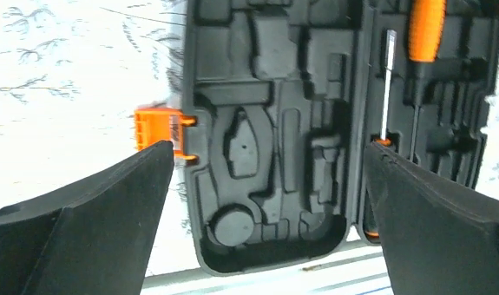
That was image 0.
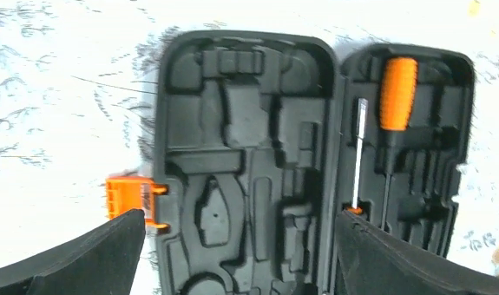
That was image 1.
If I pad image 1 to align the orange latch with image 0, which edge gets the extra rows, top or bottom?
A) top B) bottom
B) bottom
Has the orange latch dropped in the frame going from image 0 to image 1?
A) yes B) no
A) yes
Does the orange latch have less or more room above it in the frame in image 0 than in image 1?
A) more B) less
B) less
